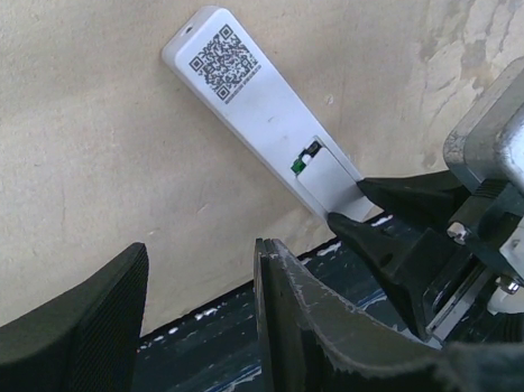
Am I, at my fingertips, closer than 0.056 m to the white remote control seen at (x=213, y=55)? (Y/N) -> N
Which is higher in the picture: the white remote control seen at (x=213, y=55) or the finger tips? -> the white remote control seen at (x=213, y=55)
